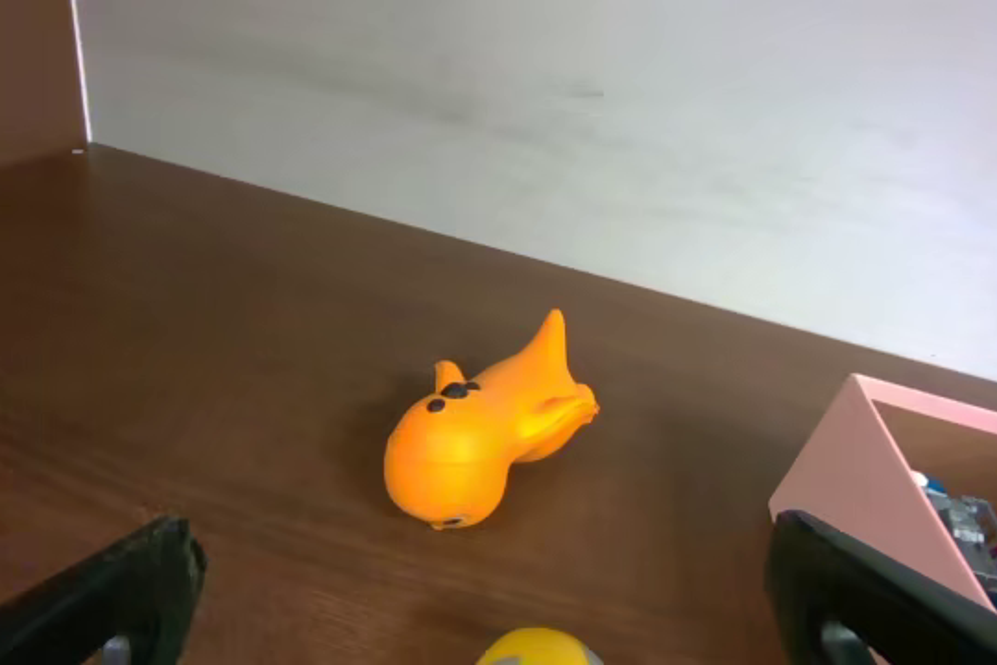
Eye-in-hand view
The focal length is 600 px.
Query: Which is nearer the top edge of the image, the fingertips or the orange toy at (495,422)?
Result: The orange toy at (495,422) is closer to the top edge than the fingertips.
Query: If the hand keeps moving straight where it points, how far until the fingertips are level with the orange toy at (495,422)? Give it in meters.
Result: Estimated 0.177 metres.
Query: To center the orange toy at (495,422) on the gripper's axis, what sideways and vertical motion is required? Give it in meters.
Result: Move the gripper 0.004 metres right and 0.098 metres down.
